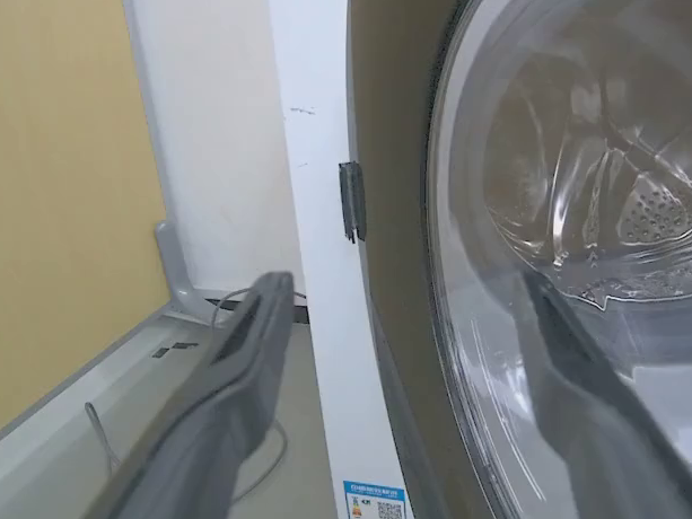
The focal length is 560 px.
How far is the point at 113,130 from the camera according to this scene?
100.7 centimetres

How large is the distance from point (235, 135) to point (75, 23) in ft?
0.986

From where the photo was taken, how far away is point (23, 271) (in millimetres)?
883

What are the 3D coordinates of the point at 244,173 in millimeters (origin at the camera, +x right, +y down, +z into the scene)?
(-194, -165, 1086)

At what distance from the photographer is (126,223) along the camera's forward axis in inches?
41.91

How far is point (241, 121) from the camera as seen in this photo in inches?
40.78

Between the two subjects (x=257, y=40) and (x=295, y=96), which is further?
(x=257, y=40)

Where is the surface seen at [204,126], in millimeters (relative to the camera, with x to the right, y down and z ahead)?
(-263, -248, 1066)

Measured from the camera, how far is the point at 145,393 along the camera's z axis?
1065 mm

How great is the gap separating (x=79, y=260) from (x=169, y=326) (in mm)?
294

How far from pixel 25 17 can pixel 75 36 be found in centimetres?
8.8

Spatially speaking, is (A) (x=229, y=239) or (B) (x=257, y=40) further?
(A) (x=229, y=239)

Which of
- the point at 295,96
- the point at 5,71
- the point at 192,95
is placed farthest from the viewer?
the point at 192,95

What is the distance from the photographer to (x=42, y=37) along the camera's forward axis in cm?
85.6

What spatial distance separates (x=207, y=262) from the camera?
3.987 ft

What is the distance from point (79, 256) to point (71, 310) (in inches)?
3.61

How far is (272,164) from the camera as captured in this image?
1052mm

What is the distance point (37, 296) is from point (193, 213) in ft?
1.120

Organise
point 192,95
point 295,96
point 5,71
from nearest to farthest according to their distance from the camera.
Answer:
point 295,96 → point 5,71 → point 192,95

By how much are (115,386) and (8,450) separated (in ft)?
0.726

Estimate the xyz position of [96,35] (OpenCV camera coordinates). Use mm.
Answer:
(-408, -369, 946)

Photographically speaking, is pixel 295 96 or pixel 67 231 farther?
pixel 67 231

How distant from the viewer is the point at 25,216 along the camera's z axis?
2.870ft
